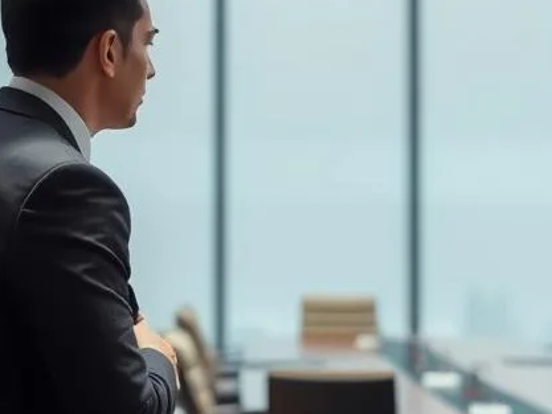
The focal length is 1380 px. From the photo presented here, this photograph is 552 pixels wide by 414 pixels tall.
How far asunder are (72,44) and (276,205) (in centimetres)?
779

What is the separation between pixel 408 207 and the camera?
936 cm

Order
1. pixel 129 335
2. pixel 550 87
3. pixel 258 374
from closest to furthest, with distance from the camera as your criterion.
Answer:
pixel 129 335 → pixel 258 374 → pixel 550 87

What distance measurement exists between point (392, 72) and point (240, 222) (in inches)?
57.3

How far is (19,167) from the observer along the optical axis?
149 centimetres

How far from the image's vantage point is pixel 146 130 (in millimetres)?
9333

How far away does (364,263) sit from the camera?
9.38 metres

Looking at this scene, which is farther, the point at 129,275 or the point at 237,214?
the point at 237,214

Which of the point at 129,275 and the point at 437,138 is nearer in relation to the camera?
the point at 129,275

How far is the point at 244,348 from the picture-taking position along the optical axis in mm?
7715

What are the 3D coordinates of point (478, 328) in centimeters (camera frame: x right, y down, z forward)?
(137, 83, 937)

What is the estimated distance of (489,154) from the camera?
9342mm

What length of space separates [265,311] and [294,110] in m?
1.38

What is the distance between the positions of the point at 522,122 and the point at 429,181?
750mm

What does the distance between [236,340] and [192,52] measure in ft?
6.67

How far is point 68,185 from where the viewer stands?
1.46 m

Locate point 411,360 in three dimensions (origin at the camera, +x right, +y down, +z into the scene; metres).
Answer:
(0.70, 0.79, 7.16)

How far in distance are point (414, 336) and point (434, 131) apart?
1488 millimetres

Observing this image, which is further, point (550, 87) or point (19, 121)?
point (550, 87)

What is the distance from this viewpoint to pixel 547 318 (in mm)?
9376

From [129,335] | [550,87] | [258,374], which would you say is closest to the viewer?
[129,335]

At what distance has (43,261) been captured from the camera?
4.72 feet

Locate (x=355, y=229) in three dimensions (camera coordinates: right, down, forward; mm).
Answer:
(539, 152, 9373)
